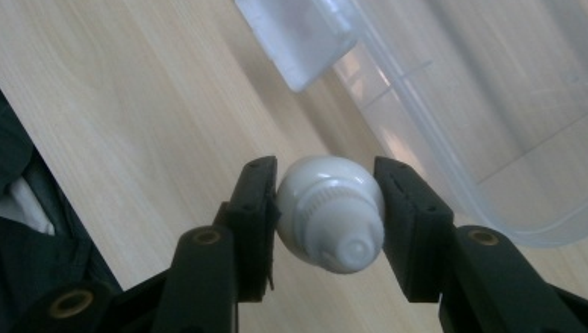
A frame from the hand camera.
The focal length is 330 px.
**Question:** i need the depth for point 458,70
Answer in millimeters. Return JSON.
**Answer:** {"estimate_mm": 243}

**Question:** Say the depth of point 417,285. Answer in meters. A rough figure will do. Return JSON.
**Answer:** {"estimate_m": 0.08}

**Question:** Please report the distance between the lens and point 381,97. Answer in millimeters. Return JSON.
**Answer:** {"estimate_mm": 242}

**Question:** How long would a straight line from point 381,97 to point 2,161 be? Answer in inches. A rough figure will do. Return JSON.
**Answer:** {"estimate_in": 13}

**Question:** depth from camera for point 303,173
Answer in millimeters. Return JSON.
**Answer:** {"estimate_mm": 90}

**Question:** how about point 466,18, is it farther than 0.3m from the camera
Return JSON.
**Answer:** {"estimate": false}

